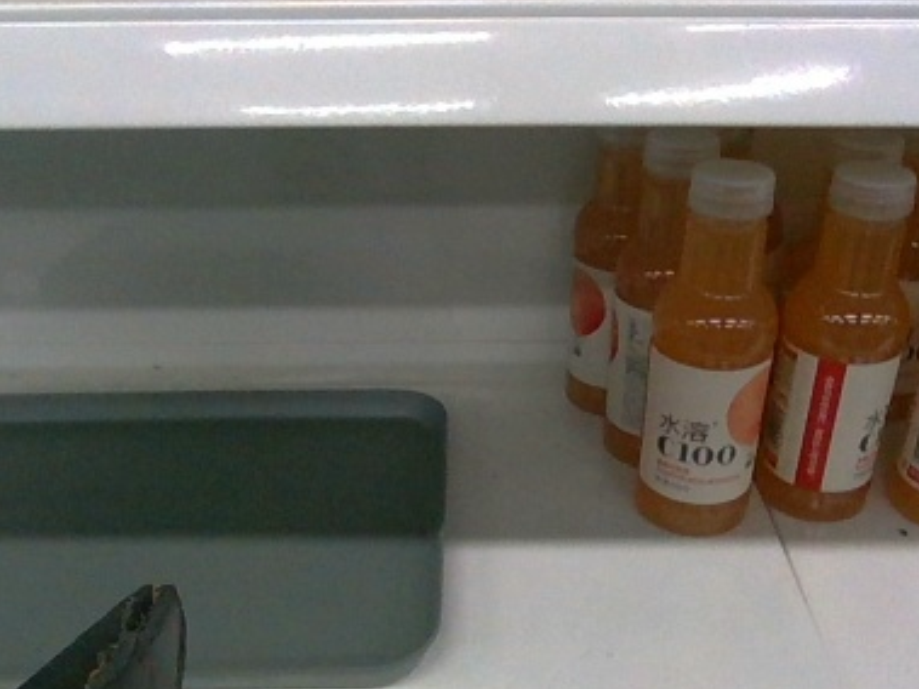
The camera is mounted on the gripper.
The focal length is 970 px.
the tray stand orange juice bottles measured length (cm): 20.1
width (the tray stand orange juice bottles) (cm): 6.0
